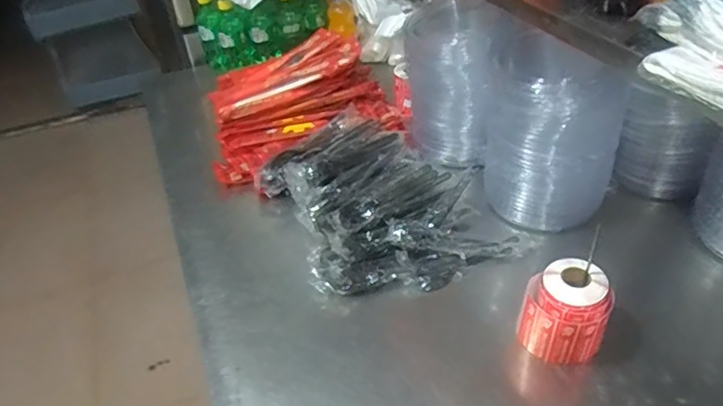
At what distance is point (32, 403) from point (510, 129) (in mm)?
1869

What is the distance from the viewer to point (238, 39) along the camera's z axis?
1.25m

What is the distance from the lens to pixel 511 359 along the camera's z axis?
61.6 cm

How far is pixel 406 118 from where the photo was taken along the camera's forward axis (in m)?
1.00

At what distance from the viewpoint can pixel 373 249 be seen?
2.340 feet

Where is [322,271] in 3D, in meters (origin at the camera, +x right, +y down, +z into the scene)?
(-0.053, 0.092, 0.718)

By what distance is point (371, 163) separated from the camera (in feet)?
2.62

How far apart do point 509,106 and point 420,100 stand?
244 millimetres

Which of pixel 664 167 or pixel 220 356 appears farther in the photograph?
pixel 664 167

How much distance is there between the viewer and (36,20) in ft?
7.96

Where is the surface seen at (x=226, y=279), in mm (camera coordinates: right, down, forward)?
(-189, 107, 749)

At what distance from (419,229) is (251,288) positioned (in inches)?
9.57

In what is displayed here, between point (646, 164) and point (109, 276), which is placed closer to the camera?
point (646, 164)

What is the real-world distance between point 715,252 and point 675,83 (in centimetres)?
37.4

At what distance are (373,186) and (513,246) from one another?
8.41 inches

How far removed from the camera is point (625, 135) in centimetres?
81.7

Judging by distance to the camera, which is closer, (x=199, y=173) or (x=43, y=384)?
(x=199, y=173)

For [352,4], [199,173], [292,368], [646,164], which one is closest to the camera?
[292,368]

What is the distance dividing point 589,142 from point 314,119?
0.48m

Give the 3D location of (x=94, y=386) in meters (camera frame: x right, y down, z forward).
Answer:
(-0.920, 0.631, 1.845)

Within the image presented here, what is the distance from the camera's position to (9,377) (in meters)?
1.78

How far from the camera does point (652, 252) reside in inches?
31.85

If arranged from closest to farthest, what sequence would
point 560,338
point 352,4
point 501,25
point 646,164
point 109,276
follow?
1. point 560,338
2. point 501,25
3. point 646,164
4. point 352,4
5. point 109,276
